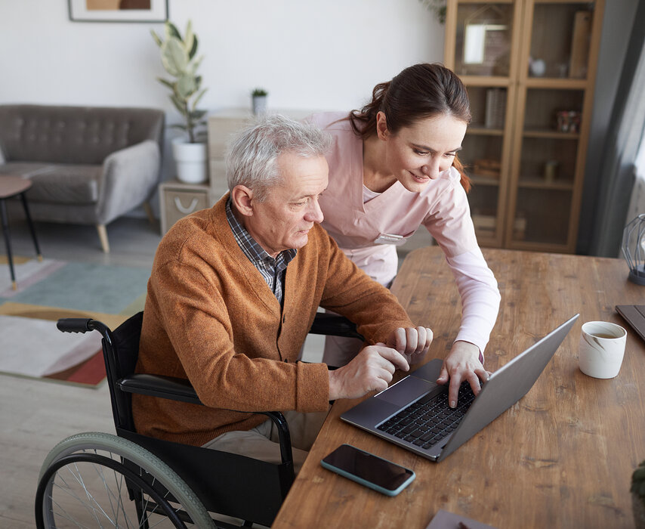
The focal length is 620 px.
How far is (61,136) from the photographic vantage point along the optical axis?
4660 millimetres

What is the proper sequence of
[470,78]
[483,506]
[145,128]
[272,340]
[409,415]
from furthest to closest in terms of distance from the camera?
[145,128]
[470,78]
[272,340]
[409,415]
[483,506]

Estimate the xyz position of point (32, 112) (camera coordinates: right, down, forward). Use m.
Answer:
(-2.21, -1.15, 4.72)

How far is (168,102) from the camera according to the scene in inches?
187

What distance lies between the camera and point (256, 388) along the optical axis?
1.11 m

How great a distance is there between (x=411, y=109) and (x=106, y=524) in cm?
146

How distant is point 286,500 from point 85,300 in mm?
2786

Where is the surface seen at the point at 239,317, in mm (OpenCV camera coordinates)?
(-170, 109, 1272)

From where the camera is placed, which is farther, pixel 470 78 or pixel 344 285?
pixel 470 78

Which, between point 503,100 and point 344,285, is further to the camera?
point 503,100

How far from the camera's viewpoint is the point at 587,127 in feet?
12.3

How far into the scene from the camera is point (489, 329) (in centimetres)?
134

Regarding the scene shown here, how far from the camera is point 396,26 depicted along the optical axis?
4184 millimetres

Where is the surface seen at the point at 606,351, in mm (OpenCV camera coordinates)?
(547, 166, 1193)

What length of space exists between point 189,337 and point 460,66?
3265mm

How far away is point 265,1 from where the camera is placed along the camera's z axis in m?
4.34

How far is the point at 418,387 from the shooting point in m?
1.19

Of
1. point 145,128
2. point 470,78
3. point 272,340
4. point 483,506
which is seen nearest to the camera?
point 483,506

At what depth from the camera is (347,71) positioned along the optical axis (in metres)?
4.36

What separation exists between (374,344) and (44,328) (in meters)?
2.20

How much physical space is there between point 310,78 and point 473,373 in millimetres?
3624

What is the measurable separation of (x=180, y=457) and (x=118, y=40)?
4.22 metres

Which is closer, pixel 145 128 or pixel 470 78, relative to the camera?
pixel 470 78
